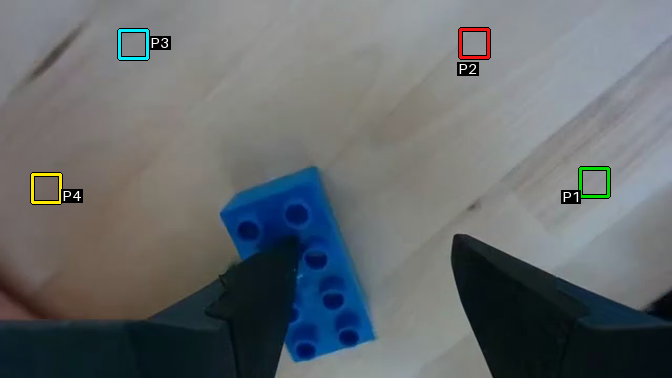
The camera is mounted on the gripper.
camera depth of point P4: 13 cm
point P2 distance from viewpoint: 12 cm
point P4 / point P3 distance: 7 cm
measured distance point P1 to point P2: 8 cm
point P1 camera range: 14 cm
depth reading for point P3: 11 cm
